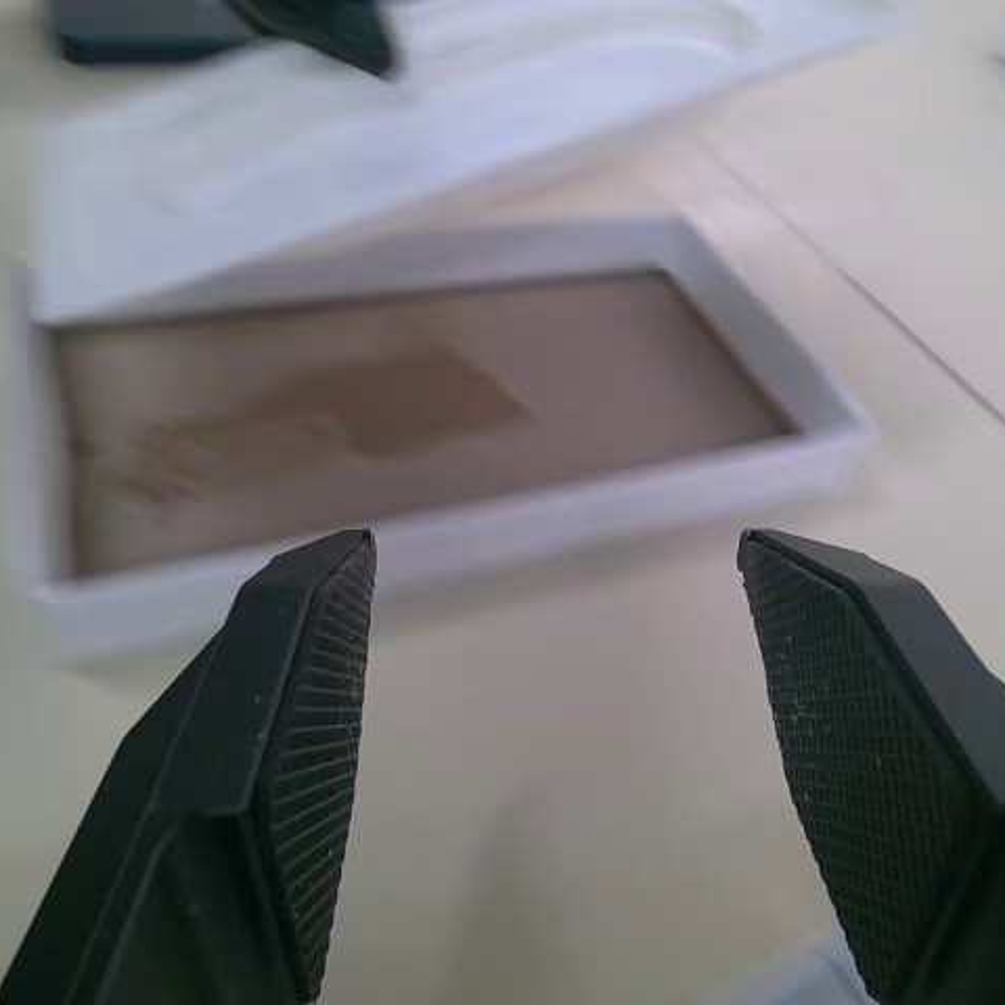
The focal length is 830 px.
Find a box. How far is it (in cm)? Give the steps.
Pixel: (183, 409)
Opposite edges: (408, 78), (515, 563)
Size in pixels = sqrt((515 - 408)^2 + (563 - 78)^2) = 497 px
Real size ≈ 11.2 cm
Depth = focal length * real size / size in pixels = 830 * 11.2 / 497 = 18.7 cm
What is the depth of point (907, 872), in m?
0.064
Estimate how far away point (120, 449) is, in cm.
19.6
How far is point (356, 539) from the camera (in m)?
0.097
